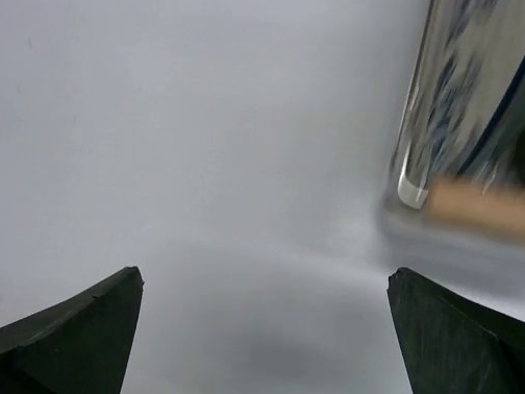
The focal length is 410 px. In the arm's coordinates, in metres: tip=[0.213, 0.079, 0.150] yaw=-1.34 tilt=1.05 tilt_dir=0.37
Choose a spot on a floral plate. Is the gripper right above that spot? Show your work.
Floral plate: at (474, 60)
Going straight down, the gripper lands at: (320, 282)
Gap right in the picture: about 0.117 m
Gap up in the picture: about 0.152 m
Picture right, in the arm's axes = (cos(yaw), sin(yaw)) = (cos(-1.34), sin(-1.34)) = (0.229, -0.973)
Picture up, in the arm's axes = (-sin(yaw), cos(yaw)) = (0.973, 0.229)
Move = gap right * picture right + gap up * picture up = 0.117 * (0.229, -0.973) + 0.152 * (0.973, 0.229) = (0.175, -0.079) m
New position = tip + move = (0.213, 0.079) + (0.175, -0.079) = (0.388, 0.000) m
Length of the move = sqrt(0.175^2 + (-0.079)^2) = 0.192 m
Lined up (within 0.02 m)? 0.192 >= 0.02, so no
